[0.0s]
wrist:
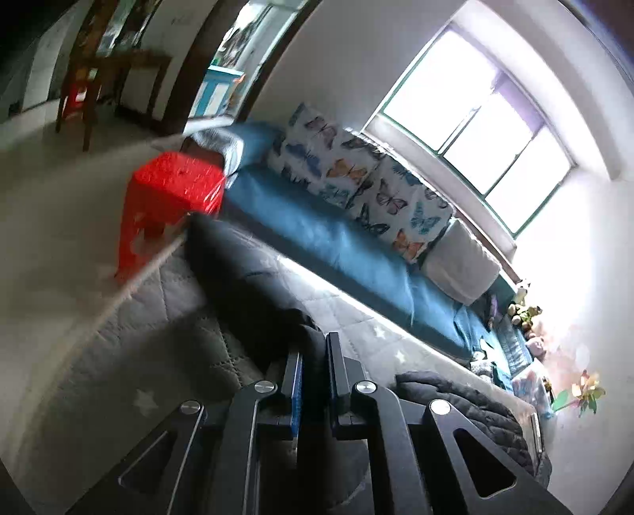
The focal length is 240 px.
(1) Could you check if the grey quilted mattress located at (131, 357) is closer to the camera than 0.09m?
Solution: No
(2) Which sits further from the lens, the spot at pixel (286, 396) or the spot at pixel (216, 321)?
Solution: The spot at pixel (216, 321), it's more distant.
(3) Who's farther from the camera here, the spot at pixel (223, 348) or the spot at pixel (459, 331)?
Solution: The spot at pixel (459, 331), I'd say.
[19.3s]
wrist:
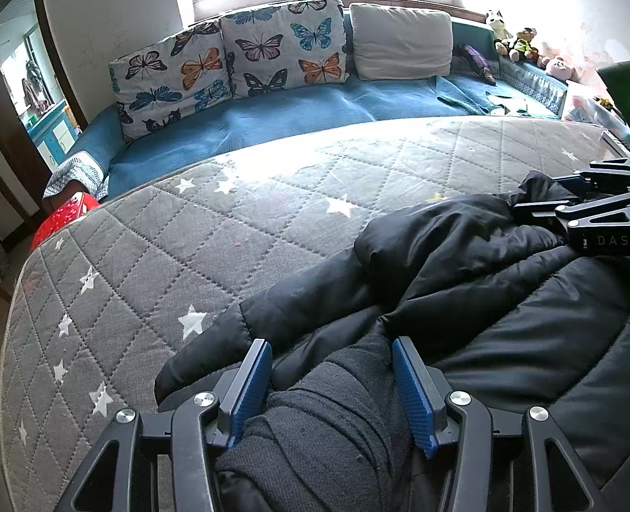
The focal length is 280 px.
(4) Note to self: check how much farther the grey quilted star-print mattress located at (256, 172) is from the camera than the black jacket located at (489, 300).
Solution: It's 0.152m deeper.
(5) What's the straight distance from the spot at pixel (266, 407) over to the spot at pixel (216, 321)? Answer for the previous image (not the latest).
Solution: Roughly 0.184m in a straight line.
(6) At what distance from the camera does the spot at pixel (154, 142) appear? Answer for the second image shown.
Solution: 1.088m or so.
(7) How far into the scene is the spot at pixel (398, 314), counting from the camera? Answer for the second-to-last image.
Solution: That's 1.125m.
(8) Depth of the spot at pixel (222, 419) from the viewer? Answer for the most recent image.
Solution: The spot at pixel (222, 419) sits about 0.068m away.
